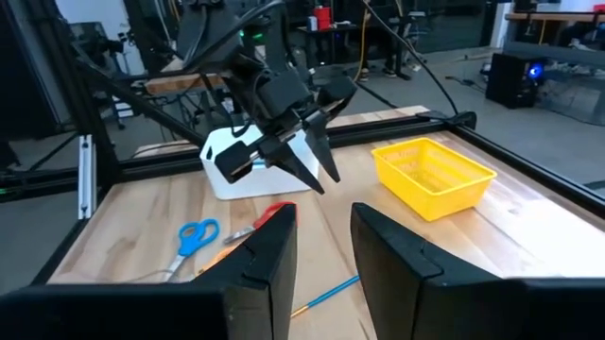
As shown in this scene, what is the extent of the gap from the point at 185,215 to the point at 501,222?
465mm

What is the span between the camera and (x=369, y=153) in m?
0.634

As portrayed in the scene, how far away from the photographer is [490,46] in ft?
16.527

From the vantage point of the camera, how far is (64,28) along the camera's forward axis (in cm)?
48.3

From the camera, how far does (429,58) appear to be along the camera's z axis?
4.919 metres

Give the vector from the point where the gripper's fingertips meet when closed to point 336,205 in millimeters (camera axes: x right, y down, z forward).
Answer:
(45, 41, 376)

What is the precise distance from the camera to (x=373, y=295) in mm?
93

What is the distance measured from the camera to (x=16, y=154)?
291.0 cm

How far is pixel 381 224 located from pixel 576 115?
3620 mm

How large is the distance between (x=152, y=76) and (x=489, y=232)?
161.3cm

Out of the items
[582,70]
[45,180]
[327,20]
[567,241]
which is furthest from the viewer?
[327,20]

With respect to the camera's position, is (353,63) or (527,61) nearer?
(527,61)

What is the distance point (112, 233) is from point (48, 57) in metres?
0.303

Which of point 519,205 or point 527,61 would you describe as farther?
point 527,61

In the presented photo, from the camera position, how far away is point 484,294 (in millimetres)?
45

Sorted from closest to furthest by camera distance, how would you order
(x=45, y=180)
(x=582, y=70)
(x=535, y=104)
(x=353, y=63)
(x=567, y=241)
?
1. (x=567, y=241)
2. (x=45, y=180)
3. (x=582, y=70)
4. (x=535, y=104)
5. (x=353, y=63)

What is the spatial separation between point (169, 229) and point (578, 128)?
10.606 ft

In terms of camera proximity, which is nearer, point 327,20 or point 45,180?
point 45,180

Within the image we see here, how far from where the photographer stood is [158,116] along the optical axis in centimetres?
56.8

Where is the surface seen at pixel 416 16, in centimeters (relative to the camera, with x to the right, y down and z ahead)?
(177.9, -232.3, 470.9)

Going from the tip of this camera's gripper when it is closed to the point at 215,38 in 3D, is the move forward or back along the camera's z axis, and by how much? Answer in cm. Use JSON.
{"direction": "forward", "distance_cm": 17.7}

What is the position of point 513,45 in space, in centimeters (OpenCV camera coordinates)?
(222.3, -126.9, 318.0)

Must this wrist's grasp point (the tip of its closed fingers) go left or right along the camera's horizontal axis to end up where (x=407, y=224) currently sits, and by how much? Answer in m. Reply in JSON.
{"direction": "right", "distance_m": 0.139}

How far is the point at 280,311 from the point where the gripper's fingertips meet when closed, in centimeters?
4.4

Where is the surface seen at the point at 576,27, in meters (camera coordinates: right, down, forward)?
(2.524, -1.277, 2.798)

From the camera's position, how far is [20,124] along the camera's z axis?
3.323 metres

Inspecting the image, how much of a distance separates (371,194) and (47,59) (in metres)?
0.568
